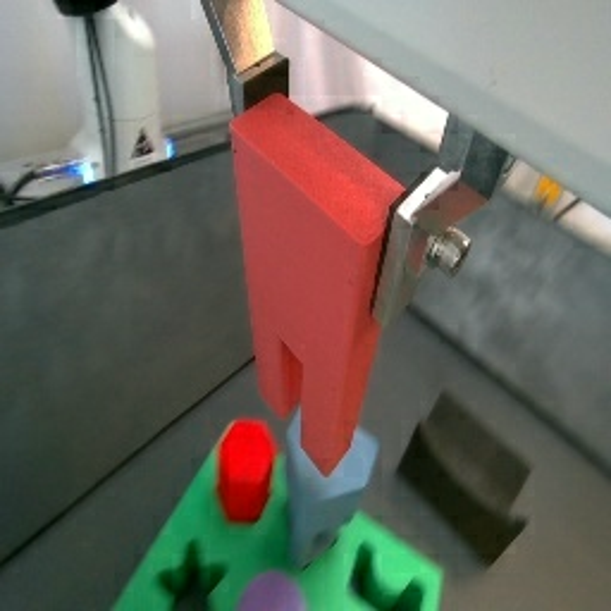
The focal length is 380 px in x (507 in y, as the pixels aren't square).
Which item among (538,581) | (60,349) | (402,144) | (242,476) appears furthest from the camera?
(402,144)

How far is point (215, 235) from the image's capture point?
48.4 centimetres

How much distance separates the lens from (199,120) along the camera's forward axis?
0.967 meters

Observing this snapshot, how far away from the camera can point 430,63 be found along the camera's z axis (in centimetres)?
7.2

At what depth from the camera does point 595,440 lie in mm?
507

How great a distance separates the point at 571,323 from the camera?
21.36 inches

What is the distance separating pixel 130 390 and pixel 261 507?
0.586 feet

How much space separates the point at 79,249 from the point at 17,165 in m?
0.468

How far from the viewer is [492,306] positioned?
584 mm

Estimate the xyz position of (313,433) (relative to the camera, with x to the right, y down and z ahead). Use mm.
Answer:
(9, 52, 209)

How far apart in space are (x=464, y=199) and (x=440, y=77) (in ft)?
0.108

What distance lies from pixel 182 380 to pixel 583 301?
0.569m

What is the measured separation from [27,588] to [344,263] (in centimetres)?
37.7

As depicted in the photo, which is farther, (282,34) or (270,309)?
(282,34)

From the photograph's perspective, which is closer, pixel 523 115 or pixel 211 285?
pixel 523 115

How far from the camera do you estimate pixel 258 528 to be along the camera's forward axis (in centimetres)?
33.4

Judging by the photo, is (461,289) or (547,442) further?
(461,289)

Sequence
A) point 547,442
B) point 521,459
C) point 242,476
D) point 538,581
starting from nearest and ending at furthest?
1. point 242,476
2. point 538,581
3. point 521,459
4. point 547,442

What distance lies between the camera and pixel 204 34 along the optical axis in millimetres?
953

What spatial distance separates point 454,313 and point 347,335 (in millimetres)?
522

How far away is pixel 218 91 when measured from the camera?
105.1cm

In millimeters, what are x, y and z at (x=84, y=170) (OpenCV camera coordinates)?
(-338, -163, 587)

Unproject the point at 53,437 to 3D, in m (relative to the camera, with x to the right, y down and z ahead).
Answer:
(-0.236, 0.094, 0.357)
